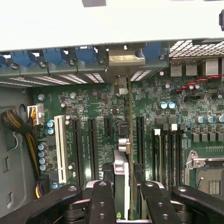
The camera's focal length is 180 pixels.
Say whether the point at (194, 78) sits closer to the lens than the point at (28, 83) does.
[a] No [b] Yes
a
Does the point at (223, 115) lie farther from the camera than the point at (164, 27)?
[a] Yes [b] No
a
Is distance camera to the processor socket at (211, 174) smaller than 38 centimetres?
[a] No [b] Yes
b
